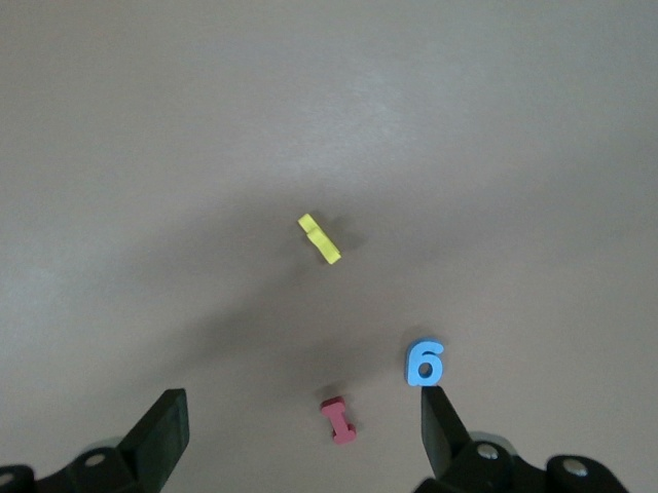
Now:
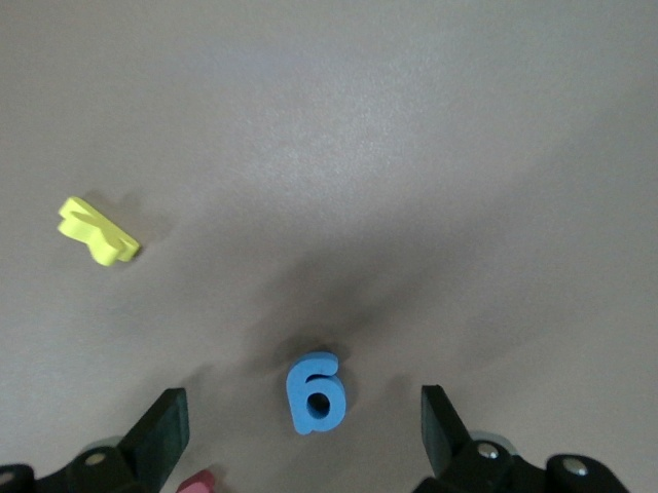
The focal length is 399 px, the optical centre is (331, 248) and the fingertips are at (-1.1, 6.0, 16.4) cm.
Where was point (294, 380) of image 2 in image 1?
[415, 353]
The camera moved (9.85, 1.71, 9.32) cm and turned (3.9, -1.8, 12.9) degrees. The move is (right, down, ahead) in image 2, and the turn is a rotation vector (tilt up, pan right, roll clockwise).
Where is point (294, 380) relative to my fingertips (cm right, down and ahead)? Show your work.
Match in image 1: (415, 353)
Lens distortion: small
Corrected for the turn = (415, 353) rotated by (-3.9, 1.8, -12.9) degrees = (455, 360)
Parallax in x = 455 - 294 = 161 px
Pixels from centre = 455 - 331 = 124 px
Depth = (focal length * move right - pixels from centre * move ahead) / parallax = (399 * 9.85 - 124 * 9.32) / 161 = (3930.15 - 1155.68) / 161 = 2774.47 / 161 = 17.2 cm
Right of the camera = (x - centre x) * depth / focal length = (294 - 331) * 17.2 / 399 = -1.6 cm
Down from the camera = (y - centre y) * depth / focal length = (380 - 248) * 17.2 / 399 = 5.7 cm
From the fingertips = (right, down, depth) - fingertips = (-1.6, 5.7, 17.2) - (-1.1, 6.0, 16.4) = (-0.5, -0.3, 0.8) cm
Between the fingers? maybe
